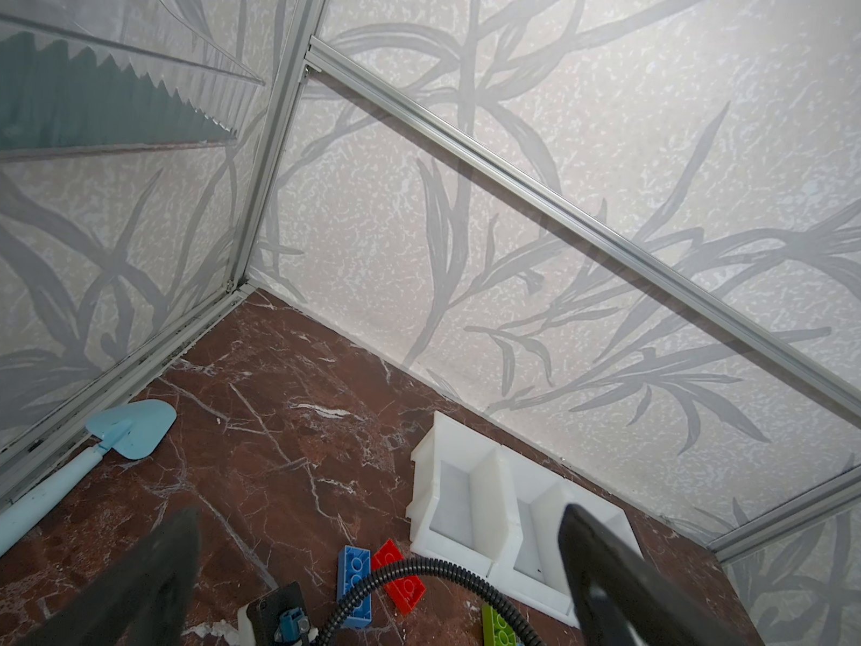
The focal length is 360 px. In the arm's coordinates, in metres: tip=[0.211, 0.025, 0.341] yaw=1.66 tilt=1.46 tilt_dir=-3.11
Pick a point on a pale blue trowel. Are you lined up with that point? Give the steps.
Pale blue trowel: pixel (130, 427)
Spot straight below the gripper: below the image
Gap right in the image ≈ -0.136 m
Gap up in the image ≈ 0.218 m
Image right, in the arm's axes = (cos(yaw), sin(yaw)) = (cos(1.66), sin(1.66)) = (-0.089, 0.996)
Image up, in the arm's axes = (-sin(yaw), cos(yaw)) = (-0.996, -0.089)
Move = gap right × image right + gap up × image up = -0.136 × (-0.089, 0.996) + 0.218 × (-0.996, -0.089) = (-0.205, -0.155) m
Goal = tip + move = (0.211, 0.025) + (-0.205, -0.155) = (0.006, -0.130) m
Length of the move = √((-0.205)² + (-0.155)²) = 0.257 m
Lined up (within 0.02 m)? 0.257 ≥ 0.02, so no
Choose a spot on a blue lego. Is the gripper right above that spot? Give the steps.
Blue lego: pixel (353, 561)
Spot straight below the gripper: below the image
Gap right in the image ≈ 0.136 m
Gap up in the image ≈ 0.146 m
Image right, in the arm's axes = (cos(yaw), sin(yaw)) = (cos(1.66), sin(1.66)) = (-0.089, 0.996)
Image up, in the arm's axes = (-sin(yaw), cos(yaw)) = (-0.996, -0.089)
Move = gap right × image right + gap up × image up = 0.136 × (-0.089, 0.996) + 0.146 × (-0.996, -0.089) = (-0.158, 0.122) m
Goal = tip + move = (0.211, 0.025) + (-0.158, 0.122) = (0.053, 0.147) m
Length of the move = √((-0.158)² + 0.122²) = 0.200 m
Lined up (within 0.02 m)? 0.200 ≥ 0.02, so no
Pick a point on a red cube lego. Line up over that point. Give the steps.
Red cube lego: pixel (406, 590)
Spot straight below the gripper: below the image
Gap right in the image ≈ 0.199 m
Gap up in the image ≈ 0.128 m
Image right, in the arm's axes = (cos(yaw), sin(yaw)) = (cos(1.66), sin(1.66)) = (-0.089, 0.996)
Image up, in the arm's axes = (-sin(yaw), cos(yaw)) = (-0.996, -0.089)
Move = gap right × image right + gap up × image up = 0.199 × (-0.089, 0.996) + 0.128 × (-0.996, -0.089) = (-0.145, 0.187) m
Goal = tip + move = (0.211, 0.025) + (-0.145, 0.187) = (0.066, 0.212) m
Length of the move = √((-0.145)² + 0.187²) = 0.237 m
Lined up to begin with (within 0.02 m)? 0.237 ≥ 0.02, so no
